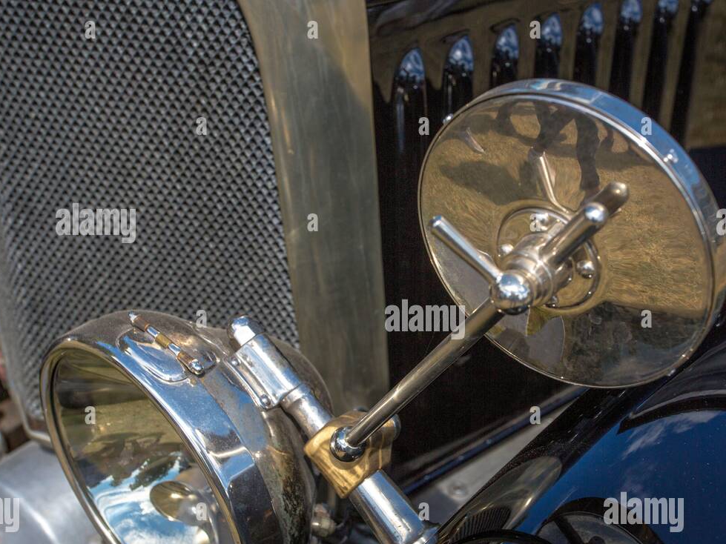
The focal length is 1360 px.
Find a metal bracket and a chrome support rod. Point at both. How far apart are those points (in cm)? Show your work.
Metal bracket: at (356, 465), depth ≈ 82.8 cm
Chrome support rod: at (491, 310), depth ≈ 74.1 cm
Difference in the image plane ≈ 12.1 cm
Depth difference = 82.8 − 74.1 = 8.7 cm
Distance = √(difference in the image plane² + depth difference²) = √(12.1² + 8.7²) = 14.9 cm
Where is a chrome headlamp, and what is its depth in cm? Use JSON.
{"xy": [182, 462], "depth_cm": 90.2}
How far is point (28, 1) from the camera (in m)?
0.99
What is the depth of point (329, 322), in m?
1.05
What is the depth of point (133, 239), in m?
1.06
